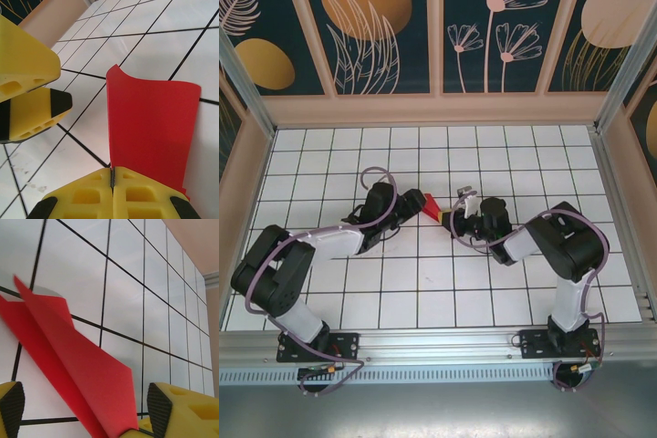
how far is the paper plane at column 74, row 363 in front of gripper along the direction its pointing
about 4.9 centimetres
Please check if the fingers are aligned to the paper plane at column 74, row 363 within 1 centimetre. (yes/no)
no
